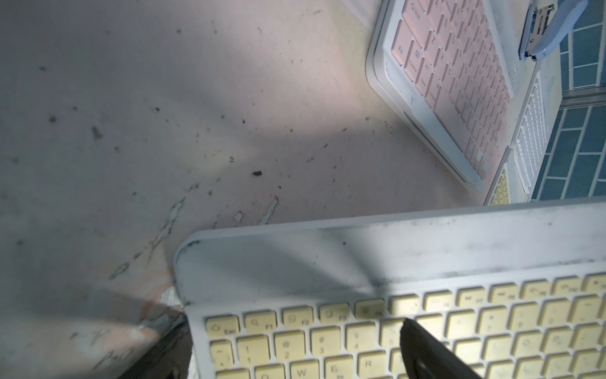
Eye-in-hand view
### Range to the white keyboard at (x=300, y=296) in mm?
94

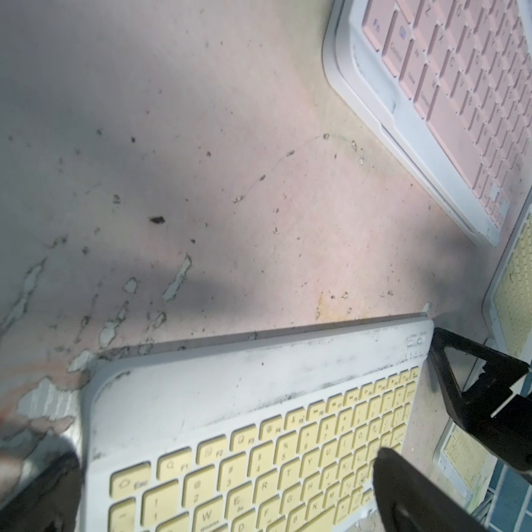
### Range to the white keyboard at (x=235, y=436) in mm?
126

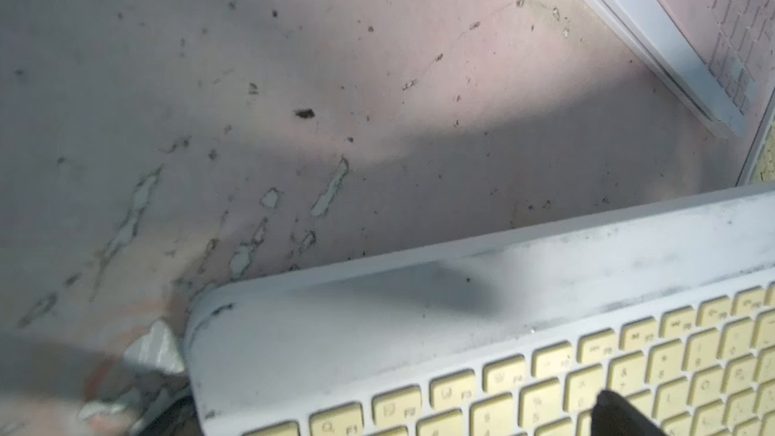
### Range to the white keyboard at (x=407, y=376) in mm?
105

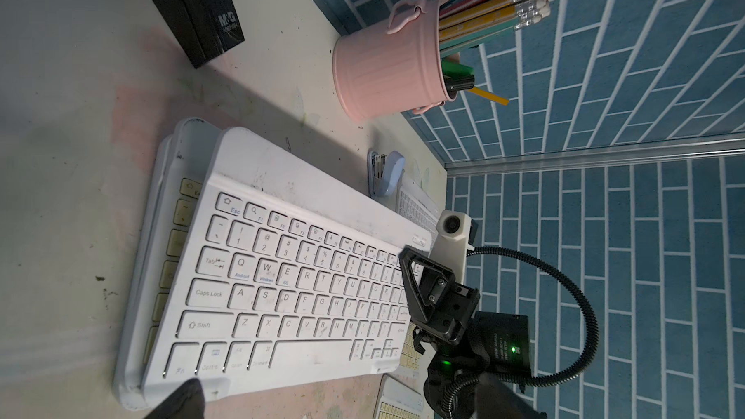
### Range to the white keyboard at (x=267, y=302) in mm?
180

